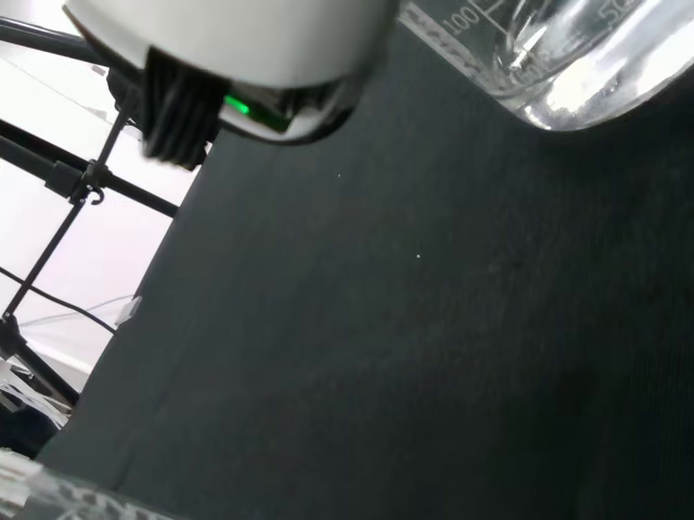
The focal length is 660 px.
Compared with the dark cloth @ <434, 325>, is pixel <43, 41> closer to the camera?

nope

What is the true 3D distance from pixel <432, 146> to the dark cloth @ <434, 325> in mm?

72

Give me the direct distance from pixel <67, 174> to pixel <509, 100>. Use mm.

682

